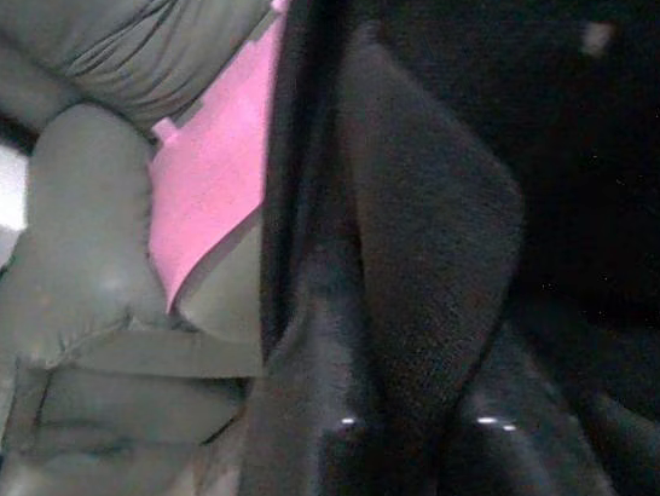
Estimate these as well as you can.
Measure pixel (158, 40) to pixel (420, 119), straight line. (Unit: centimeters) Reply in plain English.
Going straight from pixel (158, 40) to pixel (420, 119) covers 99.3 cm.
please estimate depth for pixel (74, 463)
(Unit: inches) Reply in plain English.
The depth of pixel (74, 463) is 36.2 in.
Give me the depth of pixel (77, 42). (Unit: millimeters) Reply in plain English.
Looking through the camera, pixel (77, 42) is about 919 mm away.
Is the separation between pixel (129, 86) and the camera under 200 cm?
yes
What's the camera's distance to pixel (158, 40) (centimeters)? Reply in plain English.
In camera coordinates, pixel (158, 40) has a depth of 91.9 cm.
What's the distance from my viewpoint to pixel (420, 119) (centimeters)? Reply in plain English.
From the lens, pixel (420, 119) is about 6.0 cm away.
